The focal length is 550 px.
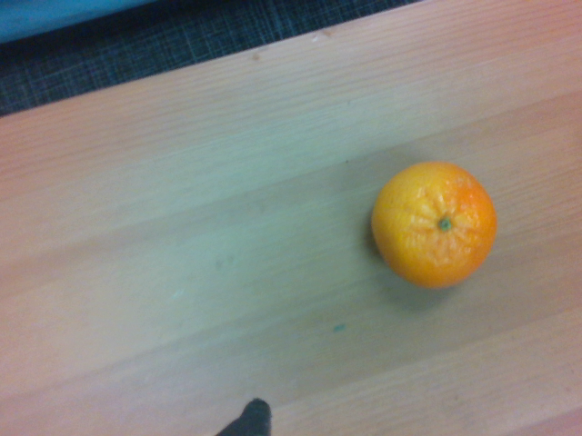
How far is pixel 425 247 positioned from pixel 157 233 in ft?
0.406

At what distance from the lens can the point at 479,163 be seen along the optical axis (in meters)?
0.273

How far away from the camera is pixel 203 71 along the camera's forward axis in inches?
10.76

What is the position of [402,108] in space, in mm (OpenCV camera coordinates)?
(57, -56, 280)

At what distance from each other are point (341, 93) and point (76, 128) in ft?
0.427

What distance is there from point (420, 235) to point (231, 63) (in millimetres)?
128

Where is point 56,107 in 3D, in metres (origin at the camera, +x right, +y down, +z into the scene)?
(-0.112, -0.054, 0.268)

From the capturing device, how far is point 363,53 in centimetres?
28.3

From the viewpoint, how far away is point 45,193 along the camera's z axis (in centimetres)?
26.2

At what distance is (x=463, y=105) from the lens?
0.281 meters

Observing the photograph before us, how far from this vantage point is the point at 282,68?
0.905ft

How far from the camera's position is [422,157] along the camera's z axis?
27.4cm

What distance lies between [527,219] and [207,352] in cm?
16.6

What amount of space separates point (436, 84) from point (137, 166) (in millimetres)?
156

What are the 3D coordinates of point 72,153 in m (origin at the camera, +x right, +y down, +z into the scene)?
(-0.104, -0.031, 0.265)

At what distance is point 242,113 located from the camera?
0.272 metres

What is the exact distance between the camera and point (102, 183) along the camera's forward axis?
264 millimetres

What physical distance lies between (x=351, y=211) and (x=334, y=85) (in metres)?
0.065
